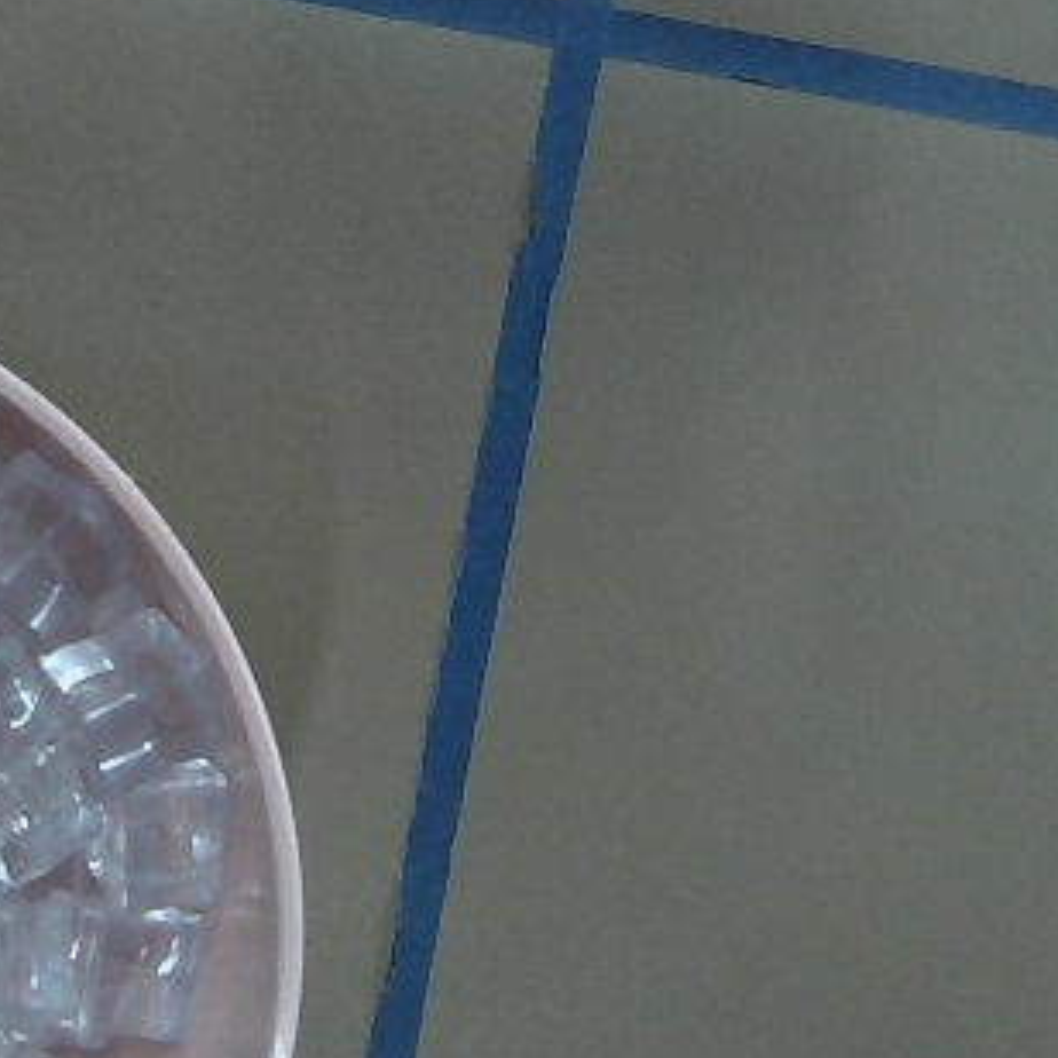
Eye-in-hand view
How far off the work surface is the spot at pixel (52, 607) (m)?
about 0.056 meters
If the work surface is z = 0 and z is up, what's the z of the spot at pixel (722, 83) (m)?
about 0.000 meters
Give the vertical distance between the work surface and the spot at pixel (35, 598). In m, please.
about 0.056 meters
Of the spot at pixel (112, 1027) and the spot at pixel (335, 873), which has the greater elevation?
the spot at pixel (112, 1027)
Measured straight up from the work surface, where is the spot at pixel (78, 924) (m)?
about 0.050 meters
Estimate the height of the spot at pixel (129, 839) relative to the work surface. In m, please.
about 0.052 meters
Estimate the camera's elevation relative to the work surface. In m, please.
about 0.327 meters
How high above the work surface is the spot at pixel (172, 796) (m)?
about 0.054 meters
